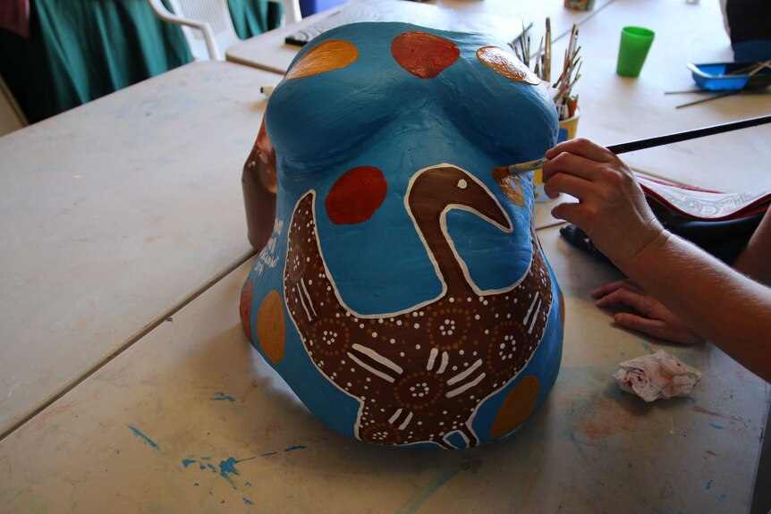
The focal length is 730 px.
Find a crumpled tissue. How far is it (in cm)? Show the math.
Location: (656, 376)
Edge pixels: (613, 375), (700, 378)
Span in pixels = sqrt((700 - 613)^2 + (378 - 375)^2) = 87 px
Physical span: about 9.6 cm
Distance from the camera = focal length * physical span / span in pixels = 730 * 9.6 / 87 = 80.6 cm
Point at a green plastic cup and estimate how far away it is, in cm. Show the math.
Location: (633, 50)
Edge pixels: (624, 76), (640, 27)
Span in pixels = sqrt((640 - 624)^2 + (76 - 27)^2) = 52 px
Physical span: about 10.7 cm
Distance from the camera = focal length * physical span / span in pixels = 730 * 10.7 / 52 = 150.2 cm
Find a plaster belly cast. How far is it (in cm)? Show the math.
Location: (405, 238)
Edge pixels: (384, 23), (423, 442)
Span in pixels = sqrt((423 - 384)^2 + (442 - 23)^2) = 421 px
Physical span: about 38.8 cm
Distance from the camera = focal length * physical span / span in pixels = 730 * 38.8 / 421 = 67.3 cm
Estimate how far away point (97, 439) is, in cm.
75.6
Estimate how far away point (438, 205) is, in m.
0.65
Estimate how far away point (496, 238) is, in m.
0.66
